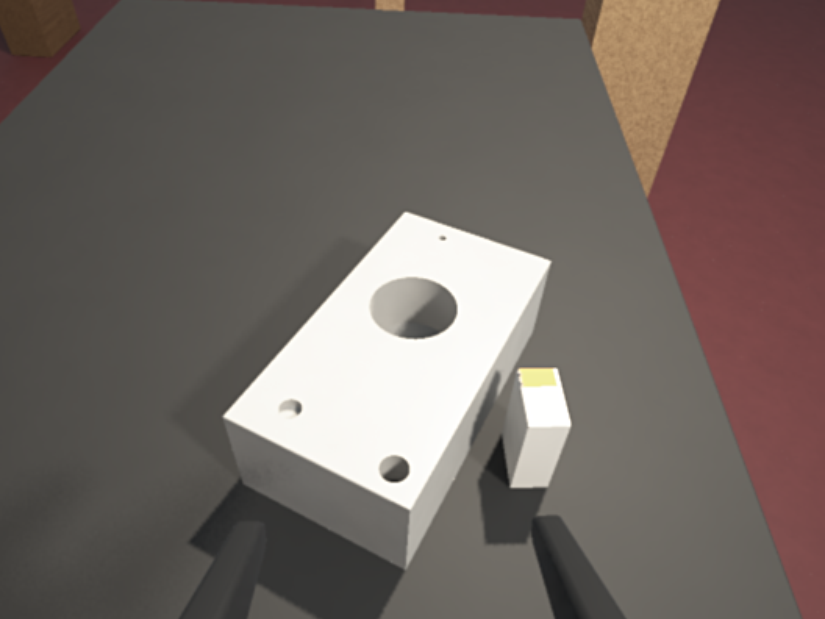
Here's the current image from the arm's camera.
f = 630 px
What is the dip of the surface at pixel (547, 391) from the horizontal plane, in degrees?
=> 0
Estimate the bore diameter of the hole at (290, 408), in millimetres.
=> 11
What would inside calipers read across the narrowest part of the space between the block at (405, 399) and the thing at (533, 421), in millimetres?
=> 11
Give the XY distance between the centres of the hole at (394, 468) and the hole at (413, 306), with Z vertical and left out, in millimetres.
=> 100
